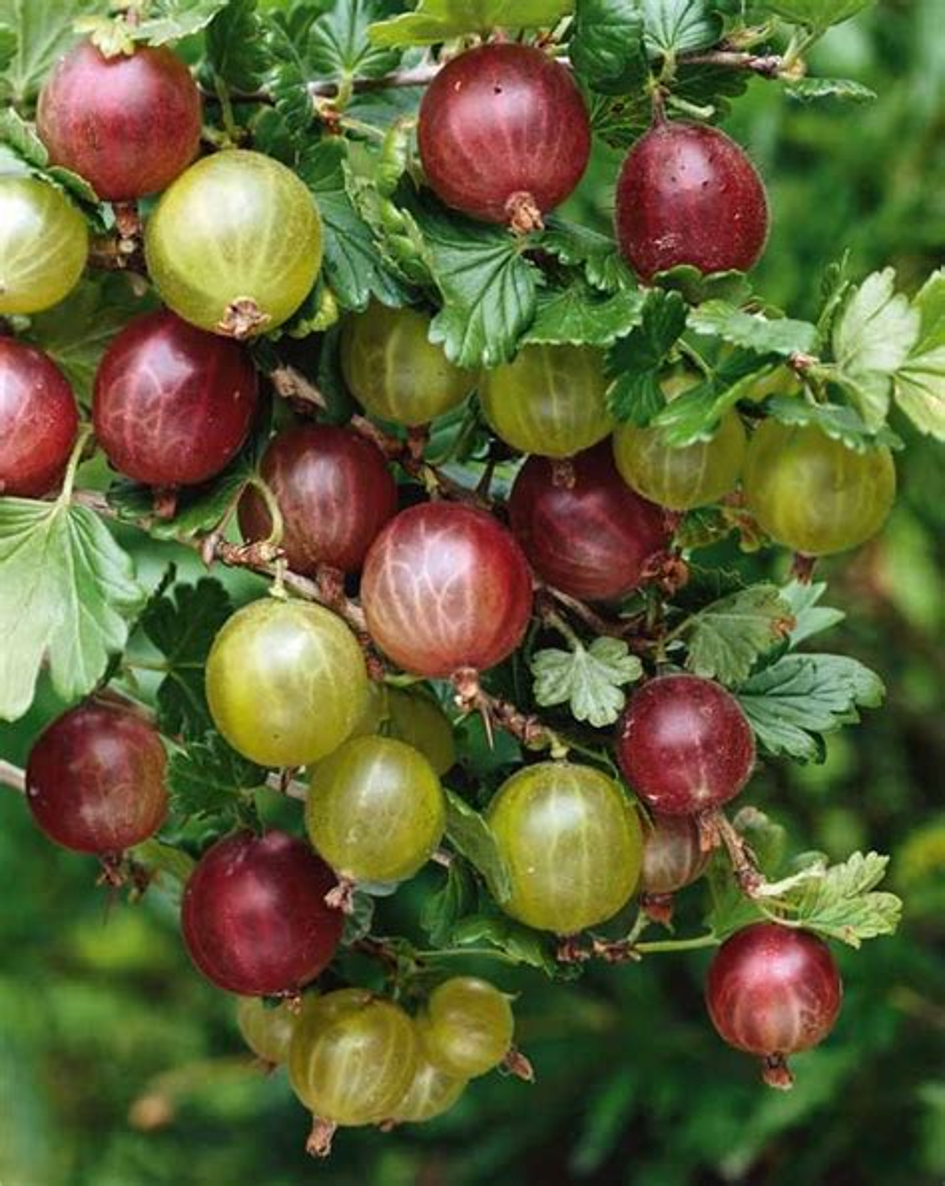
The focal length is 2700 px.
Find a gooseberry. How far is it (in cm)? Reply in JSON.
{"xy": [503, 134], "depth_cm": 31.2}
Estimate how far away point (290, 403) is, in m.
0.347
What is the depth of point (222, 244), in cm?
31.9
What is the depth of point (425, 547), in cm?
32.0
